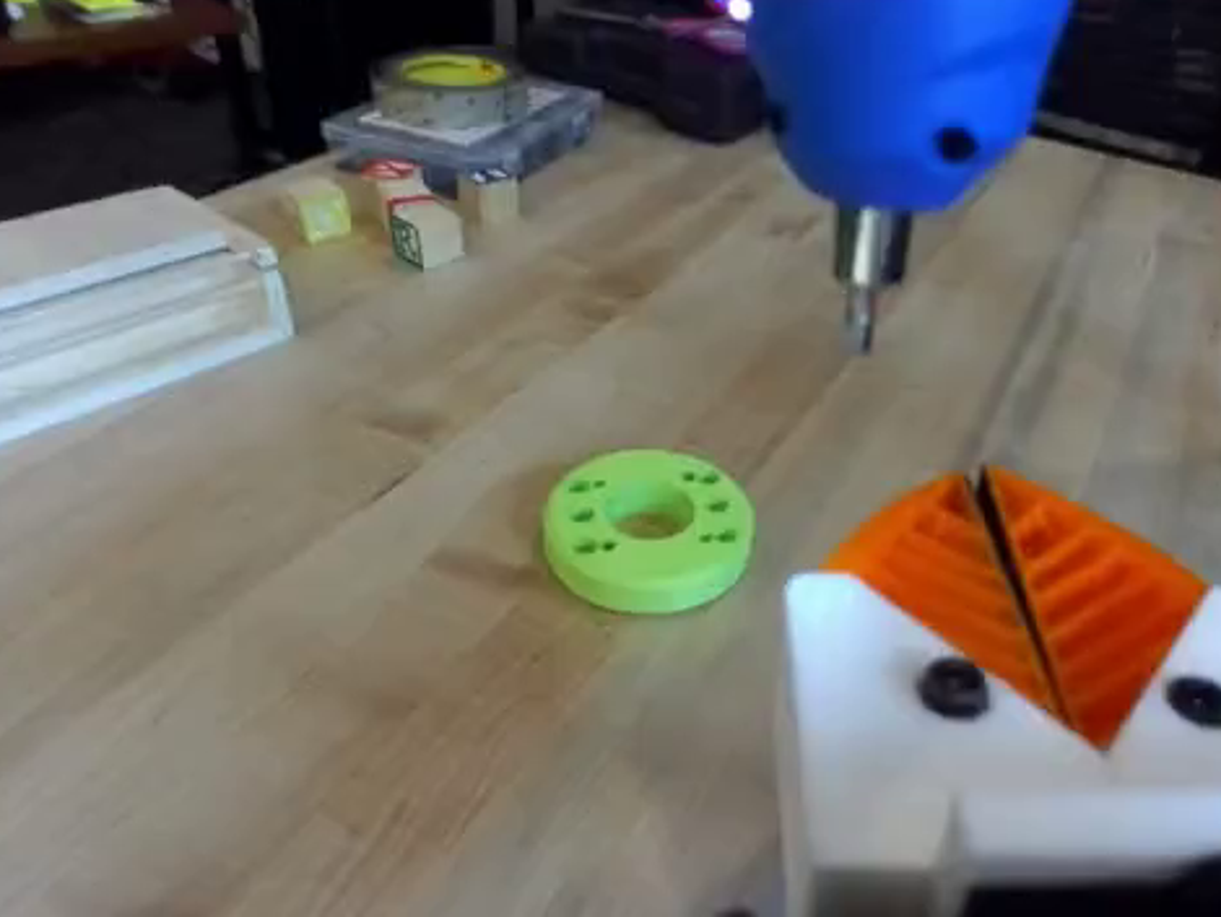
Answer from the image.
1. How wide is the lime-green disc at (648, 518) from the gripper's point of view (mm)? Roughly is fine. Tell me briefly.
To fit around the lime-green disc at (648, 518), the fingers should spread 85 mm.
